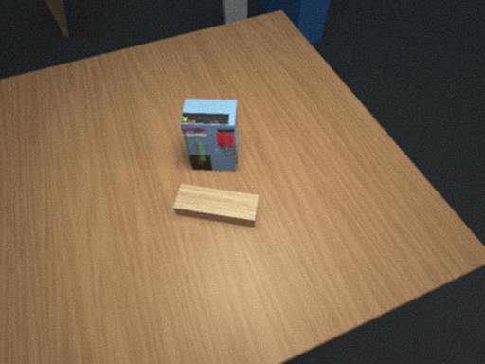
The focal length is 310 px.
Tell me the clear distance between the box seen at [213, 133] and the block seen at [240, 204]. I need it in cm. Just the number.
4.9
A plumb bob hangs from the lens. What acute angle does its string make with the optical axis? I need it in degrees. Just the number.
32
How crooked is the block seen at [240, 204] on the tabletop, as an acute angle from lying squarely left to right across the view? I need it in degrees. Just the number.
10
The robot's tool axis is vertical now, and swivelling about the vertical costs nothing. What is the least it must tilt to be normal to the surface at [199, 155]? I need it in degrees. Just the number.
90
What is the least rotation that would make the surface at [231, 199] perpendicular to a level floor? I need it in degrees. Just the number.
90
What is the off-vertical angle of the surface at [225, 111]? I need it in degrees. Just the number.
90
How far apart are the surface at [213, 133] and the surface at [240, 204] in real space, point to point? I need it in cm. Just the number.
12.1
